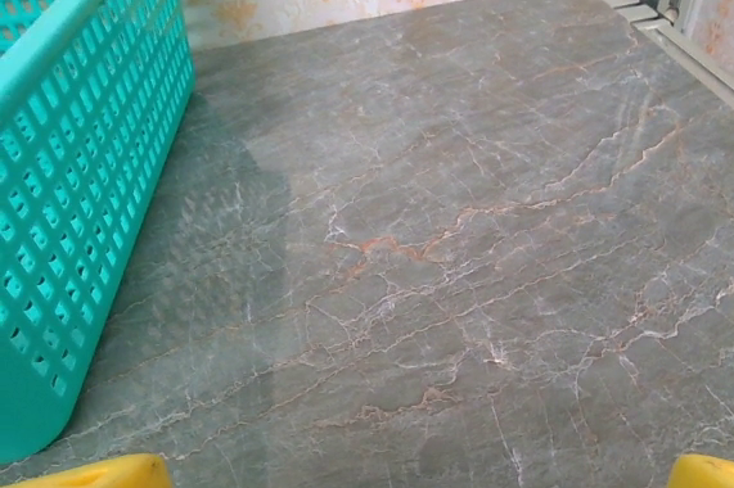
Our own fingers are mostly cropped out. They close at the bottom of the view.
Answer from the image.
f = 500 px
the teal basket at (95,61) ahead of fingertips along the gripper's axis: 6.1in
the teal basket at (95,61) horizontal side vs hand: left
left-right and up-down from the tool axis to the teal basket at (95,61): 5.1in left / 2.7in up
